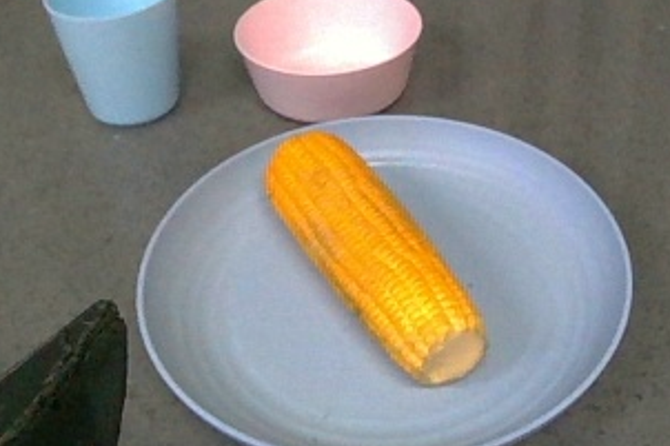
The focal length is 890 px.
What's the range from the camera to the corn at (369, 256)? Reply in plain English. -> From the viewpoint of this photo, the corn at (369, 256) is 38.2 cm away.
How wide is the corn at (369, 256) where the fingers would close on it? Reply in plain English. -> The corn at (369, 256) has a width of 4.6 cm.
